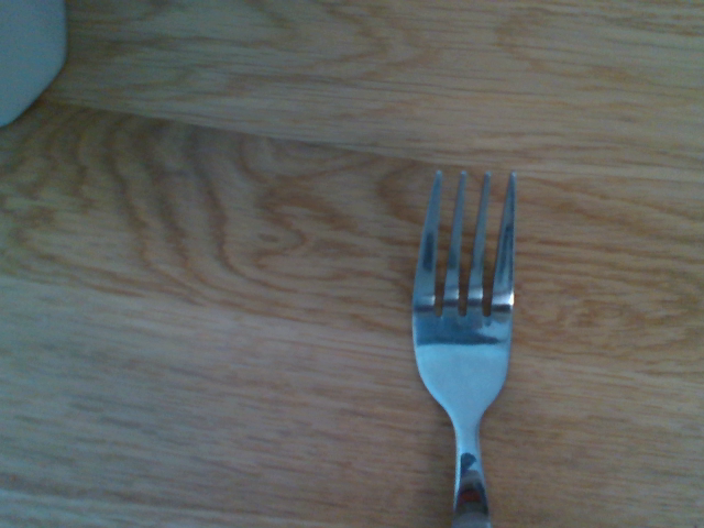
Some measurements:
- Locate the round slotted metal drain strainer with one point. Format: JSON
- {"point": null}
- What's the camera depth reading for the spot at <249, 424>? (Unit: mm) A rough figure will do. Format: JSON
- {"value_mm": 180}
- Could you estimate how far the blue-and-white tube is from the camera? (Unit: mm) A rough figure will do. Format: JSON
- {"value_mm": null}
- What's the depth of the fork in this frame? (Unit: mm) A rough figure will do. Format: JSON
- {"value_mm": 178}
